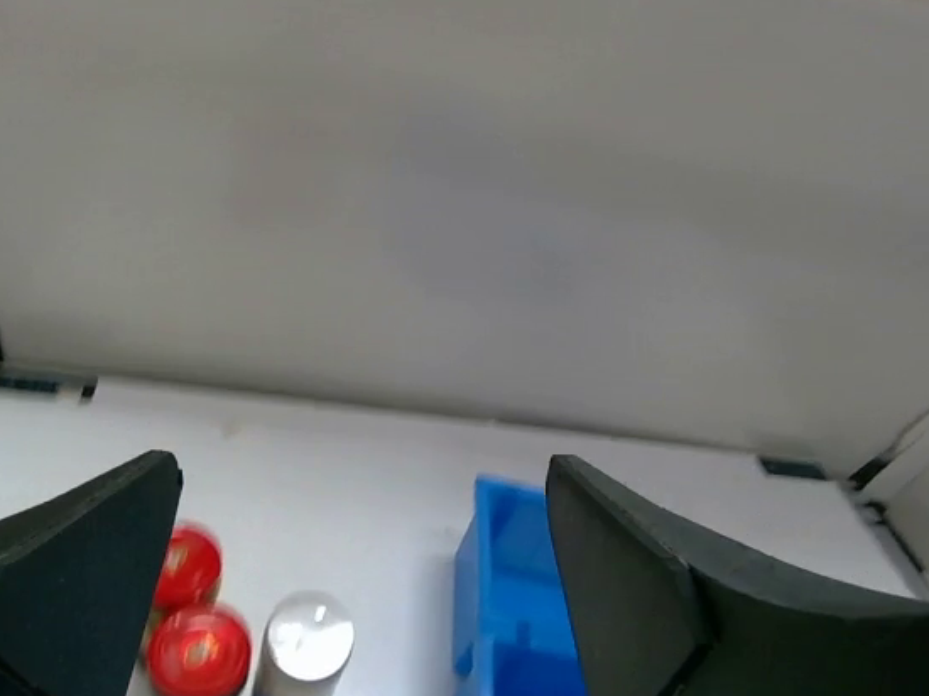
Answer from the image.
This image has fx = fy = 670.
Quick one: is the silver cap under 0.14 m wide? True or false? True.
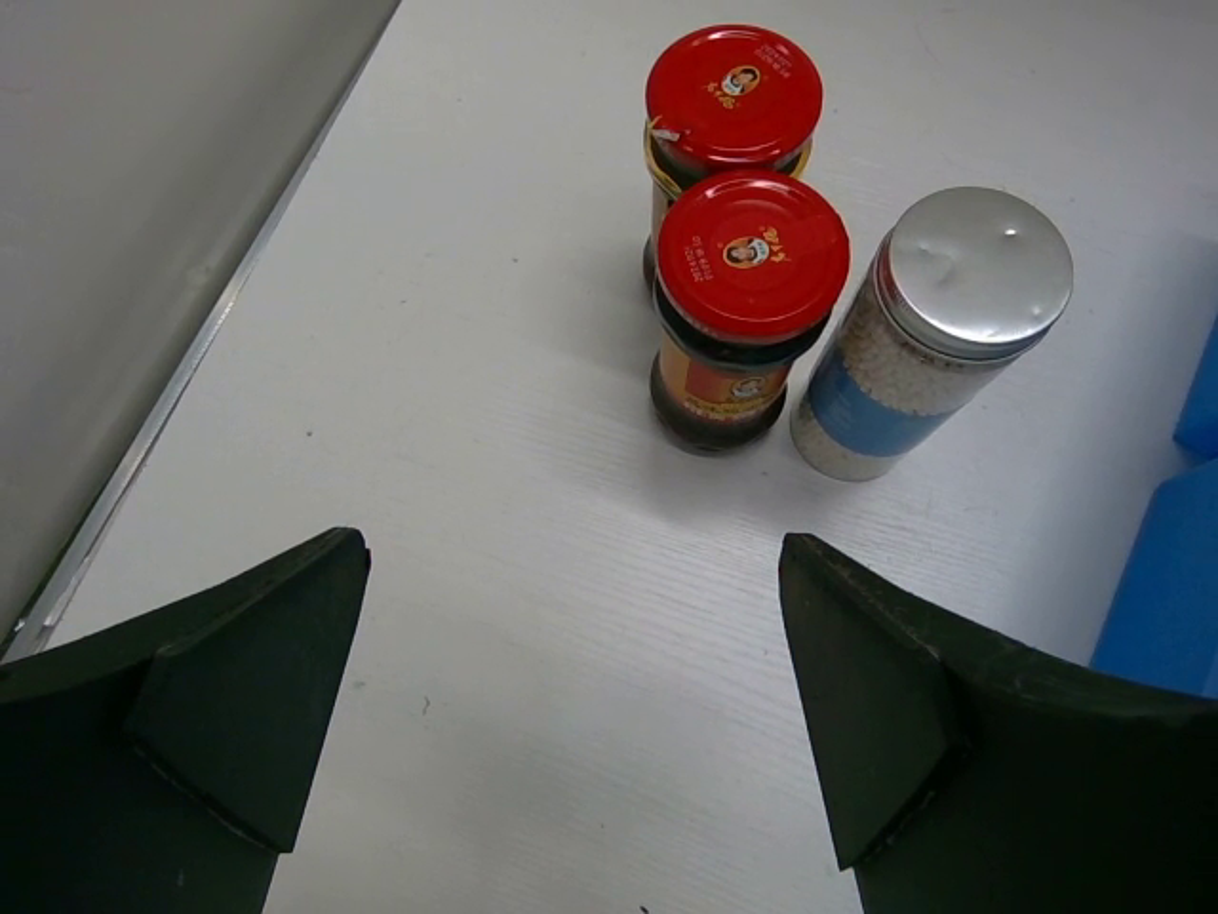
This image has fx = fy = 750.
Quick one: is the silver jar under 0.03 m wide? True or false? False.
